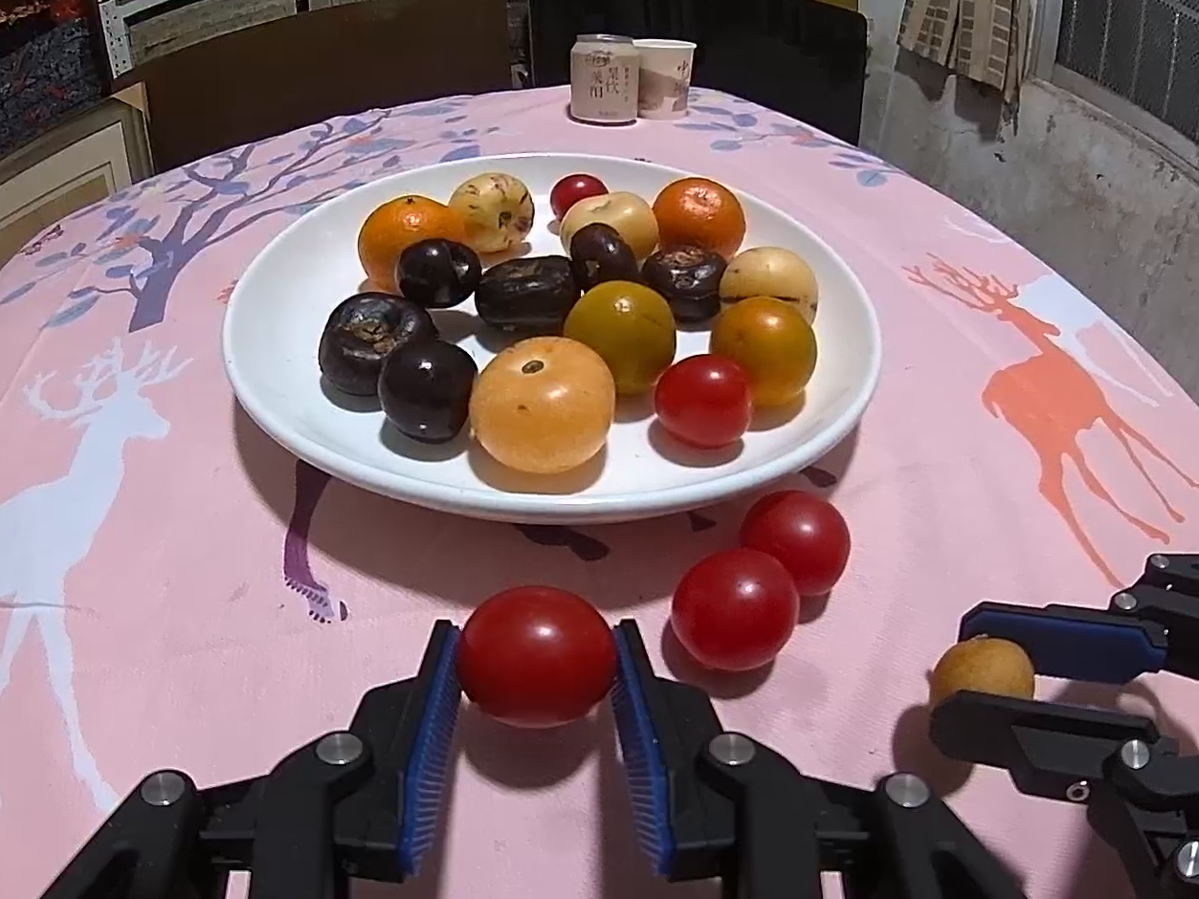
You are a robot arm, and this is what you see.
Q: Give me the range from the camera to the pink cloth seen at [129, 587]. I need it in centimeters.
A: 15.6 cm.
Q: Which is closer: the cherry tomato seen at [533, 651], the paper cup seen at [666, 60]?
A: The cherry tomato.
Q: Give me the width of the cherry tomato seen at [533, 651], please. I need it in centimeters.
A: 3.0 cm.
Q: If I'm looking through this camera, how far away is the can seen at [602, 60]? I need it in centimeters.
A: 42.7 cm.
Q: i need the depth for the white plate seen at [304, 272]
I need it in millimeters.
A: 237 mm.
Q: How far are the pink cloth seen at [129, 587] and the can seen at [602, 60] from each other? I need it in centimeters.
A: 54.0 cm.
